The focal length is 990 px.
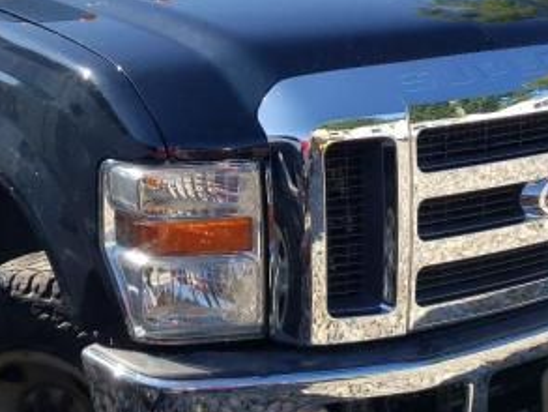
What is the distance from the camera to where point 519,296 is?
7.90 ft

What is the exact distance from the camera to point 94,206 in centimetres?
211

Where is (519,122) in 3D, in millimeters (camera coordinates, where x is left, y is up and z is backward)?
(-537, 185, -2245)

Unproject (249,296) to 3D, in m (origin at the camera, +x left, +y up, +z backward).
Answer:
(0.05, -0.19, -2.09)

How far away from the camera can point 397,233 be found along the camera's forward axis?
2.12 metres

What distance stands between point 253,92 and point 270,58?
10 centimetres

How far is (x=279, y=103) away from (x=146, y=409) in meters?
0.69

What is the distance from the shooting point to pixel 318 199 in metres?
2.03

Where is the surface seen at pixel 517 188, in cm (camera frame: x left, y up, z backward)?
(-54, 4, -230)

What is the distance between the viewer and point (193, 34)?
2.25 meters

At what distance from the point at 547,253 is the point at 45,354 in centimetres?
123

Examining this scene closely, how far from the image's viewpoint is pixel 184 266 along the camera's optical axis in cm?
206

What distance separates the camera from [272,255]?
2078 mm

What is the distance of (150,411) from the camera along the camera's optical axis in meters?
2.07

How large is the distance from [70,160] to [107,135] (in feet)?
0.49

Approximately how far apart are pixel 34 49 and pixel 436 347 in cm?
116

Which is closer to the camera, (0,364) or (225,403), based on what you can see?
(225,403)

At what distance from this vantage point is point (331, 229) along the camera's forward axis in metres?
2.09

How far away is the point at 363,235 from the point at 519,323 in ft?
1.67
